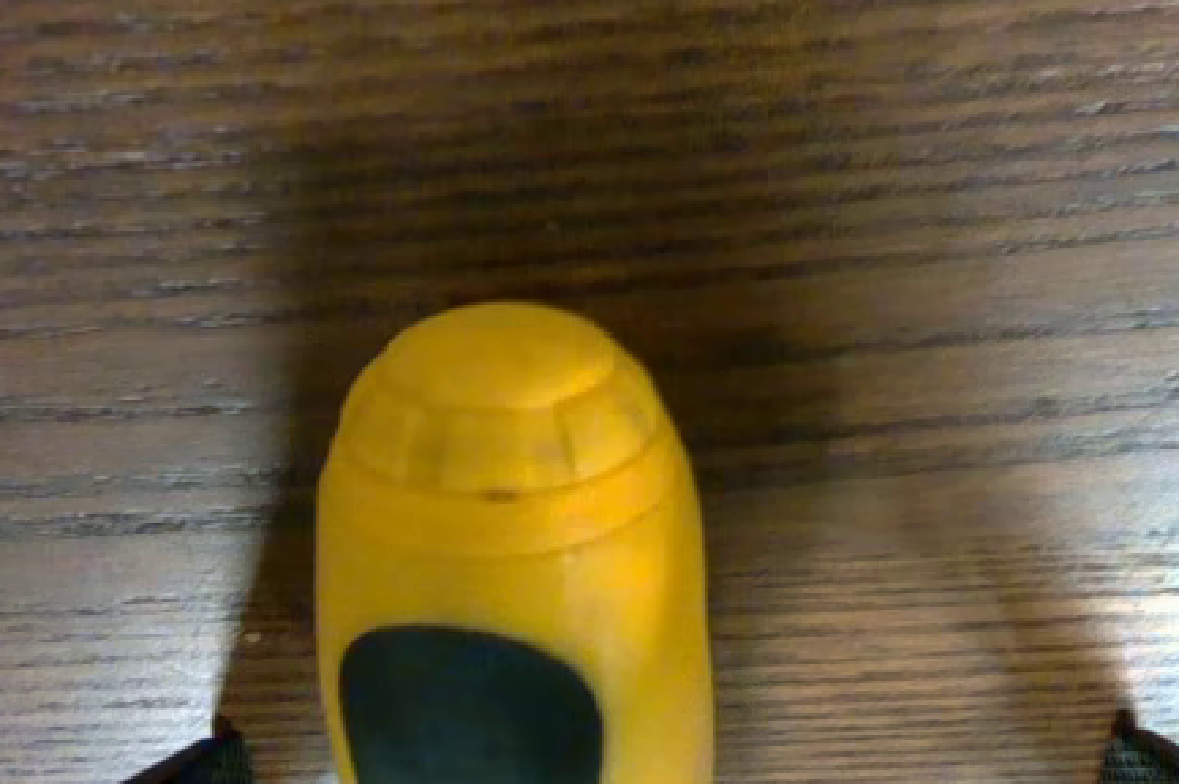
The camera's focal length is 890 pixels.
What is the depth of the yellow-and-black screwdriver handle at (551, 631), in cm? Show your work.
Actual span ≈ 2.5 cm
Edges: (319, 631), (703, 631)
Apparent span = 703 − 319 = 384 px
Depth = focal length × actual span ÷ apparent span = 890 × 2.5 ÷ 384 = 5.8 cm
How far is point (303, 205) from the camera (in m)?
0.07
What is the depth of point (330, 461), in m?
0.06
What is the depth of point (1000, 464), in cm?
8.2
